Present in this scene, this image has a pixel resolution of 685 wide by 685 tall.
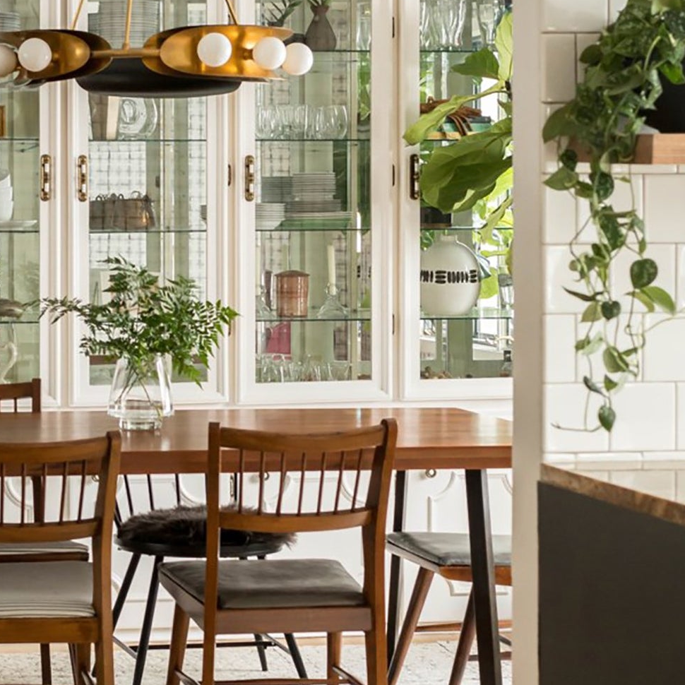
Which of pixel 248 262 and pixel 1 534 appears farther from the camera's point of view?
pixel 248 262

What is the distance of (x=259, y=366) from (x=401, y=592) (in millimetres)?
881

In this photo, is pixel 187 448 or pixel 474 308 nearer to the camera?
pixel 187 448

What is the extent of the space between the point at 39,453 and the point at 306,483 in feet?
7.25

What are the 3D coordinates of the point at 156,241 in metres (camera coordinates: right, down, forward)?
(-0.62, -0.34, 5.66)

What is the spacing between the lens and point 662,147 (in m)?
2.44

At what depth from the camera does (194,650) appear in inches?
216

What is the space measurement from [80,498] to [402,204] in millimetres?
1781

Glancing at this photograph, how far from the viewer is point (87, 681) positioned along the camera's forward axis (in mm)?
4160

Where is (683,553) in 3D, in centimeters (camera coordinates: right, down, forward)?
(43, 27, 218)

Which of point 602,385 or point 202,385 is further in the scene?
point 202,385

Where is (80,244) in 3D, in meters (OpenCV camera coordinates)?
(-0.86, -0.32, 5.55)

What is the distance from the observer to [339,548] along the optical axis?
5.67 m

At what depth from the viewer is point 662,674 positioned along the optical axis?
2.23 meters

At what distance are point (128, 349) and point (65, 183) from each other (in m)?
1.32

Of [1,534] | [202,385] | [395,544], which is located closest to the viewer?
[1,534]

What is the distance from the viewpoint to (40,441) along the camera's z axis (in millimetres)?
4173

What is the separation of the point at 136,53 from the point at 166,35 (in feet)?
0.30

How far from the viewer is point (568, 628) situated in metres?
2.55

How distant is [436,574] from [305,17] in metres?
1.96

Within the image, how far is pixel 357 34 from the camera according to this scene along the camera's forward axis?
5706 millimetres

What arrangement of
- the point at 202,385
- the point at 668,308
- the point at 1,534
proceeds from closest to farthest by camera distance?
the point at 668,308
the point at 1,534
the point at 202,385

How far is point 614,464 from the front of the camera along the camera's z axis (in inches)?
104
